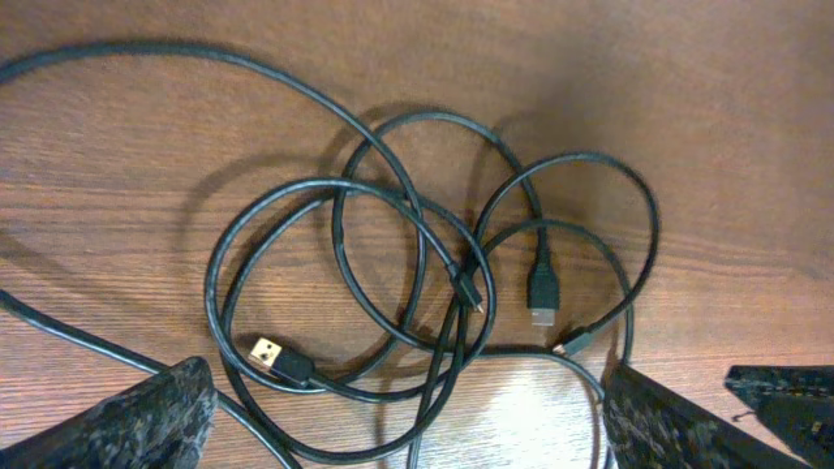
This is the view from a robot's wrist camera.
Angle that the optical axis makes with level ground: 67°
